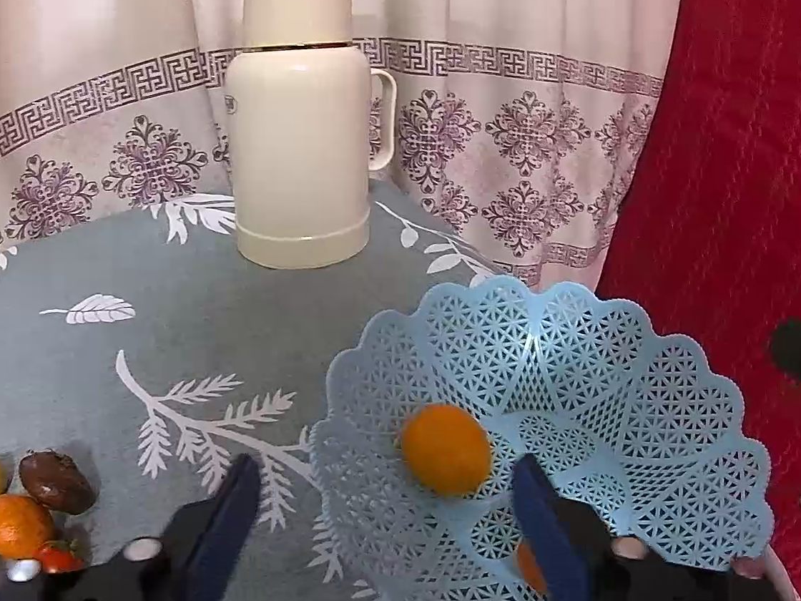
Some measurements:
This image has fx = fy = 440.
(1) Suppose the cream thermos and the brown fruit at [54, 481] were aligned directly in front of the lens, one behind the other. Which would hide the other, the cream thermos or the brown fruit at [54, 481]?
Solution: the brown fruit
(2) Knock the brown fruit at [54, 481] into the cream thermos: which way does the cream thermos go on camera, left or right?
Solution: right
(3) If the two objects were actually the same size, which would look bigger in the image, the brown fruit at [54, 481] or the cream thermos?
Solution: the brown fruit
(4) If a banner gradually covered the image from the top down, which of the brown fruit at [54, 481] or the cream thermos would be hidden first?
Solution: the cream thermos
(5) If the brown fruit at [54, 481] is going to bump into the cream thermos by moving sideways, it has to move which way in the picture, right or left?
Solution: right
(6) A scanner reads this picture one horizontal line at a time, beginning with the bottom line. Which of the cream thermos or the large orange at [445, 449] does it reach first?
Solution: the large orange
